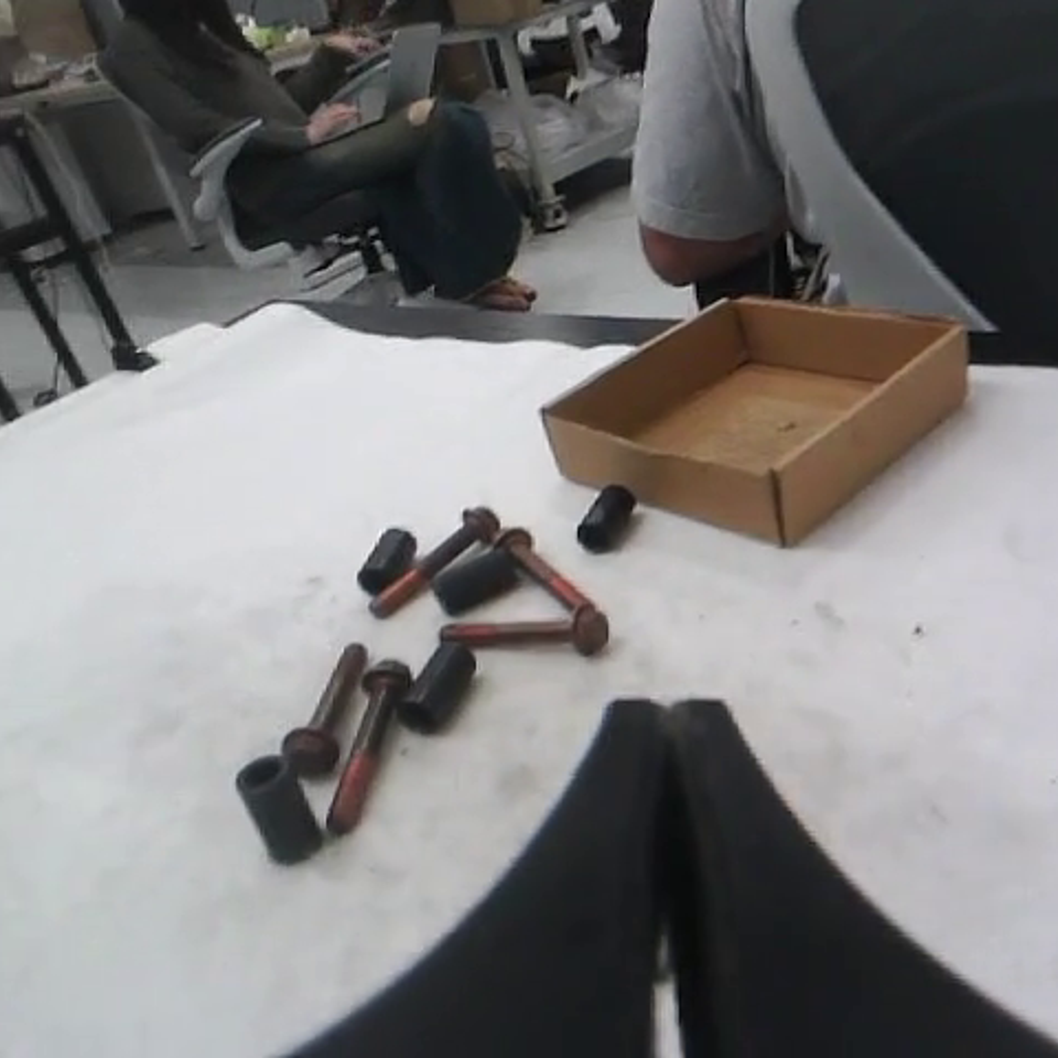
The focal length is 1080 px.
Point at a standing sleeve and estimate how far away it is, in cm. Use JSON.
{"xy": [278, 807], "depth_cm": 34.9}
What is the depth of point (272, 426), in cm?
67.5
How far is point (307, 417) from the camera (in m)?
0.68
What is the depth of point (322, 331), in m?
0.82
